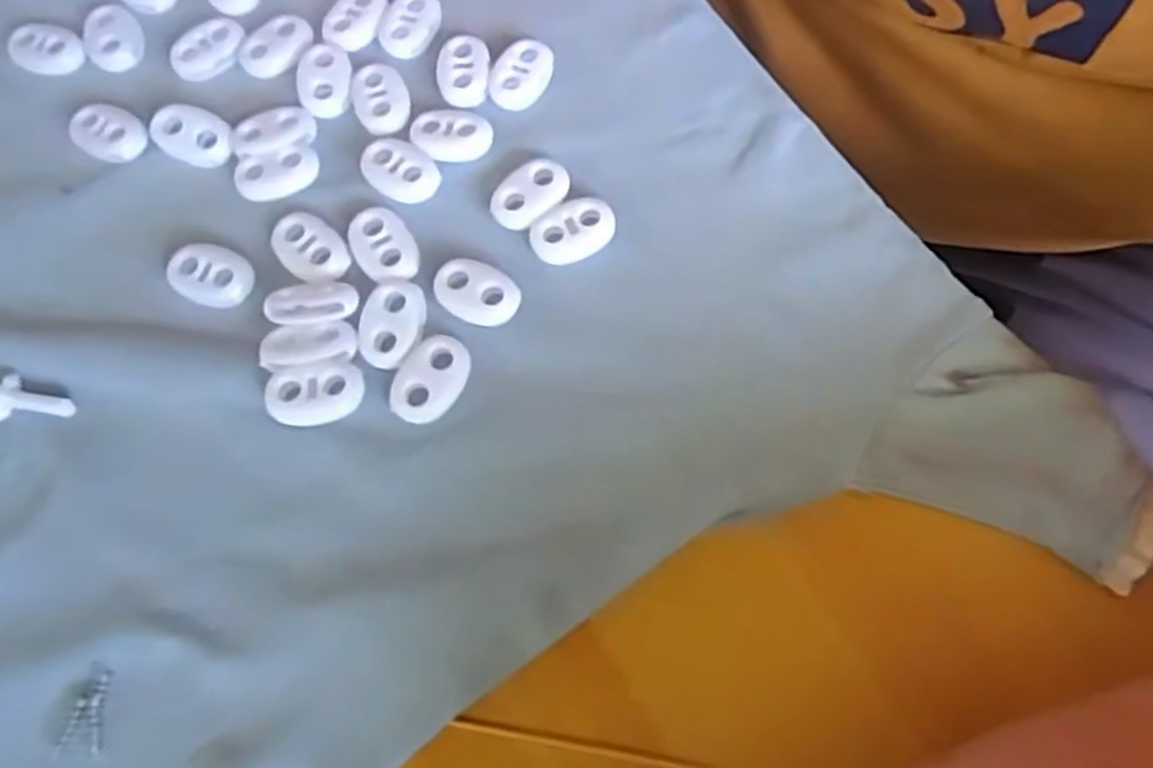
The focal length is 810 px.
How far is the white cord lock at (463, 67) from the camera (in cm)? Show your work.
Endpoints: (462, 34), (462, 108)
True size ≈ 2.1 cm
Size in the image = 108 − 34 = 74 px
Distance from the camera = focal length × true size ÷ size in the image = 810 × 2.1 ÷ 74 = 23.0 cm
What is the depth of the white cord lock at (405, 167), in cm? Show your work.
Endpoints: (361, 171), (440, 171)
True size ≈ 2.1 cm
Size in the image = 440 − 361 = 79 px
Distance from the camera = focal length × true size ÷ size in the image = 810 × 2.1 ÷ 79 = 21.5 cm
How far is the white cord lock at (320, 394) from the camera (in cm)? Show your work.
Endpoints: (264, 403), (364, 387)
True size ≈ 2.4 cm
Size in the image = √((364 − 264)² + (403 − 387)²) = 101 px
Distance from the camera = focal length × true size ÷ size in the image = 810 × 2.4 ÷ 101 = 19.2 cm
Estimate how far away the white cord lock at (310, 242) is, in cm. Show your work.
Endpoints: (270, 246), (346, 246)
True size ≈ 2.0 cm
Size in the image = 346 − 270 = 76 px
Distance from the camera = focal length × true size ÷ size in the image = 810 × 2.0 ÷ 76 = 21.3 cm
